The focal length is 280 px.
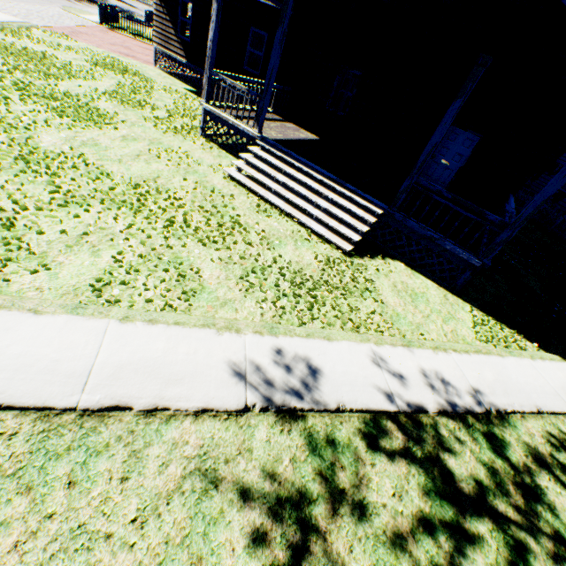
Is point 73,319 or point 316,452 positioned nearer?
point 316,452

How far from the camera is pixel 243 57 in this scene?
44.9 ft

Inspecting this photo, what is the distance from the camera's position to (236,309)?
4676 millimetres

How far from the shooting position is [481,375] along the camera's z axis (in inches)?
206

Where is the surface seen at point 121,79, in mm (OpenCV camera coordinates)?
(-7352, -9285, 12891)

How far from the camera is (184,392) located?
10.9 feet

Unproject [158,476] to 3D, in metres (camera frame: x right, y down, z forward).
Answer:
(-1.17, 1.82, 2.66)

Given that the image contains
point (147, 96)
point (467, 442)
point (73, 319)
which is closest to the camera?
point (73, 319)

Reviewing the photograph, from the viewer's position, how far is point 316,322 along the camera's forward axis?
5.04 m

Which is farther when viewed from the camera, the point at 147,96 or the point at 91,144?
the point at 147,96

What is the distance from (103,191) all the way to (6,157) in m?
1.86

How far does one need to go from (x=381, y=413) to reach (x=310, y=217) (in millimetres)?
5305

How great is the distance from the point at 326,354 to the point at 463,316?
14.4ft

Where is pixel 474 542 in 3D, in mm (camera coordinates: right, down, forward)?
(2094, 2839, 3096)

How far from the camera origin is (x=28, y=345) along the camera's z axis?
316 cm

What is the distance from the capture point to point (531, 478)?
3930 millimetres

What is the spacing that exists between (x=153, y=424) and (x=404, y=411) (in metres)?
3.34

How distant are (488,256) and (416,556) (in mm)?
6264

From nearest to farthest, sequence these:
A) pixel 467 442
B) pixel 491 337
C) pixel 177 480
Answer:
pixel 177 480, pixel 467 442, pixel 491 337

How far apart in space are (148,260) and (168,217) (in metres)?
1.38

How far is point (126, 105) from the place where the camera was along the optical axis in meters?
10.4

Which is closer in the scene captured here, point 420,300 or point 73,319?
point 73,319

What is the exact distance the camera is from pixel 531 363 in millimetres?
6035
